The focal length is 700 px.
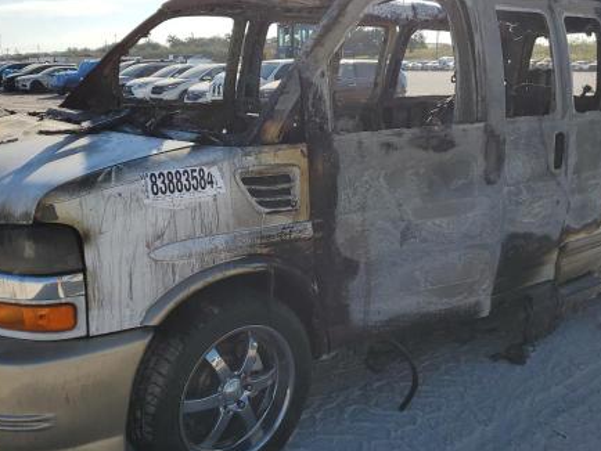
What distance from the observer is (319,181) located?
2.89 m

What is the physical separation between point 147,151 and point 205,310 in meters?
0.64

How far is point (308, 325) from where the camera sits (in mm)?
3087

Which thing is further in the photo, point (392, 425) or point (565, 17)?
point (565, 17)

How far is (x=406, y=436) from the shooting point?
3.28 m

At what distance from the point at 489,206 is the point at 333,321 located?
1.05m

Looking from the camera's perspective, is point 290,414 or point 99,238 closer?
point 99,238

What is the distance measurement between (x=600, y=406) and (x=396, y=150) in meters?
1.73

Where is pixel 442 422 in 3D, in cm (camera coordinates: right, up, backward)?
(69, -97, -342)

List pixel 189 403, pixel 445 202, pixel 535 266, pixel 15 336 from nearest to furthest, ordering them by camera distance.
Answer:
pixel 15 336 < pixel 189 403 < pixel 445 202 < pixel 535 266

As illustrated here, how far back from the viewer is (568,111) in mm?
3961

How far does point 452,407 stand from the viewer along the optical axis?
140 inches

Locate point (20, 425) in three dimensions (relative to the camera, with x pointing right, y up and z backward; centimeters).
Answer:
(-95, -67, -231)

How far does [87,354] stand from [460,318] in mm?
1961

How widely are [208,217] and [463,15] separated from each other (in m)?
1.73

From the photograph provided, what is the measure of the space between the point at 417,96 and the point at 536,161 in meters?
1.78

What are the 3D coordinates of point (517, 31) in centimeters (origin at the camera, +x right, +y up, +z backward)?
(137, 123, -448)

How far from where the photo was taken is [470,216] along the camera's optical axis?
344cm

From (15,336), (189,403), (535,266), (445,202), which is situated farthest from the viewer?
(535,266)

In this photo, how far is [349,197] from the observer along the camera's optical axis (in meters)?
2.99

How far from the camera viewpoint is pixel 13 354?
7.54 feet

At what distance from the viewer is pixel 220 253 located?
264cm
